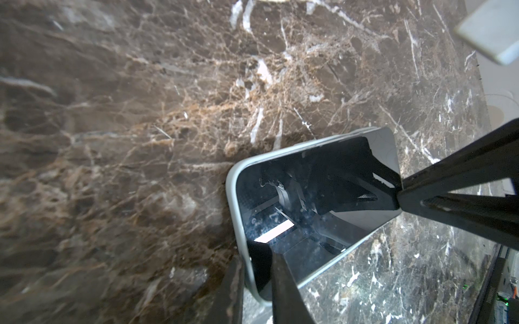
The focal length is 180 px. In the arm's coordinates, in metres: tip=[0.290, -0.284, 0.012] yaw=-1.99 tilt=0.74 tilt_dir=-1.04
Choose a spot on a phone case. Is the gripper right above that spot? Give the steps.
Phone case: at (233, 196)
Going straight down, the gripper lands at: (255, 267)
Error right in the picture ≈ -0.013 m
Error up in the picture ≈ 0.035 m
Picture right, in the arm's axes = (cos(yaw), sin(yaw)) = (cos(-1.99), sin(-1.99)) = (-0.407, -0.913)
Picture up, in the arm's axes = (-sin(yaw), cos(yaw)) = (0.913, -0.407)
Move = error right · picture right + error up · picture up = -0.013 · (-0.407, -0.913) + 0.035 · (0.913, -0.407) = (0.037, -0.002) m
New position = tip + move = (0.290, -0.284) + (0.037, -0.002) = (0.327, -0.286) m
Distance to move = √(0.037² + (-0.002)²) = 0.037 m
Lined up (within 0.02 m)? 0.037 ≥ 0.02, so no
